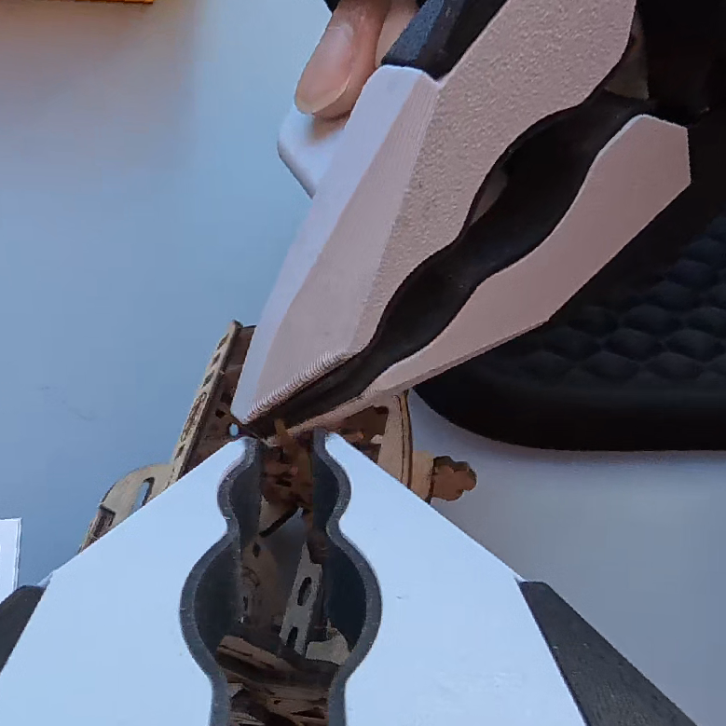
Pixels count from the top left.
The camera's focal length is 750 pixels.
Measure the straight-line distance from the point at <608, 404> to the point at <663, 454>.
1: 301 millimetres
2: 32 millimetres
3: 142 millimetres
4: 67 millimetres
Answer:
2
What distance is the point at <589, 461> from the camera at?
1: 522 millimetres
2: 256 millimetres
Answer:
2
How far does the point at <663, 454> lie from the point of view of this shot?
1: 127 millimetres
2: 262 millimetres
Answer:
2
